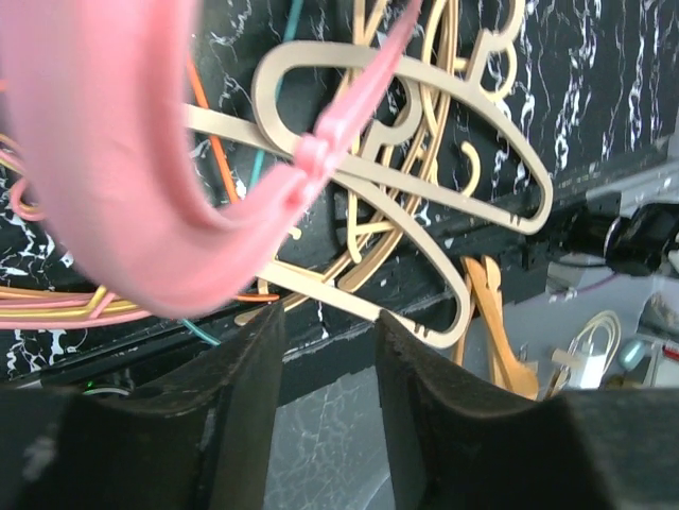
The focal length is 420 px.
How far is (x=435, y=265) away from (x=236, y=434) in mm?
390

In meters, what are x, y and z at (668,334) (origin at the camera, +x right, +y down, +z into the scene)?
(0.606, 0.137, 0.739)

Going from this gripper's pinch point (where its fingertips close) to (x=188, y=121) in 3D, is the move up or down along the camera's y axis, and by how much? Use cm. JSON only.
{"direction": "up", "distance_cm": 10.8}

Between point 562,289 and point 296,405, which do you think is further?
point 562,289

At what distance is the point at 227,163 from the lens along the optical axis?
0.34 m

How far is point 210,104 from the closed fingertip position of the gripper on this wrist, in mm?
237

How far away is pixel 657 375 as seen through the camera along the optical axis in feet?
2.72

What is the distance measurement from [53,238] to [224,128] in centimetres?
14.6

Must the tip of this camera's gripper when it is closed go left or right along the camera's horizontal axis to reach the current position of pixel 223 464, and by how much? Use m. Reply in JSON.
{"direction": "left", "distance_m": 0.017}

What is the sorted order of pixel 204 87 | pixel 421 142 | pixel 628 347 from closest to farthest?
pixel 204 87 → pixel 421 142 → pixel 628 347

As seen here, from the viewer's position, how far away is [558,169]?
538 mm

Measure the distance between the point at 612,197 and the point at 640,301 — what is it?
0.26 metres

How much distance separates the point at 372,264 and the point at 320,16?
0.728ft

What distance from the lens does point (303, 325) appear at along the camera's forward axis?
41.6cm

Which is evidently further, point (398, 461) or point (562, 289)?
point (562, 289)

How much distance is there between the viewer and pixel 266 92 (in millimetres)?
283

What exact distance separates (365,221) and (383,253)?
0.118 ft

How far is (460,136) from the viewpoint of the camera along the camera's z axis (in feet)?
1.46

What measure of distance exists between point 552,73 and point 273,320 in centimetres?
51.1

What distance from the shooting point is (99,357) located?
33.0cm

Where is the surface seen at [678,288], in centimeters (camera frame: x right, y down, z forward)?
(64.1, 5.6, 75.9)

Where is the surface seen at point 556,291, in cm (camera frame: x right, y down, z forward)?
(33.0, 4.9, 60.6)

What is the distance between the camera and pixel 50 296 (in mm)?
293

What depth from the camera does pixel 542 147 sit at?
1.676 feet

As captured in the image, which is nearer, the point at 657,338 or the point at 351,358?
the point at 351,358

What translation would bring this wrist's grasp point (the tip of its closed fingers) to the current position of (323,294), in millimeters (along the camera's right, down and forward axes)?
(-6, 13, 212)

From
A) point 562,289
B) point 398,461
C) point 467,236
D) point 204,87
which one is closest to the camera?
point 398,461
